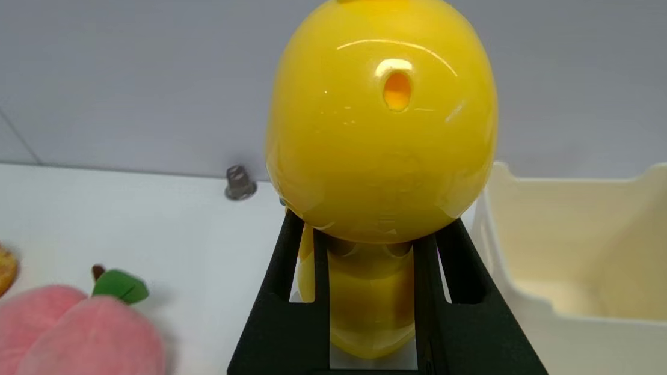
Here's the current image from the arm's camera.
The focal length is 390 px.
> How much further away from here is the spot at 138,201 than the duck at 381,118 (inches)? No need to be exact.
roughly 15 in
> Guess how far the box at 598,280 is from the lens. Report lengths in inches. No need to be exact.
roughly 12 in
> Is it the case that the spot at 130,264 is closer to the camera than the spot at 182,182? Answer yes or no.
yes
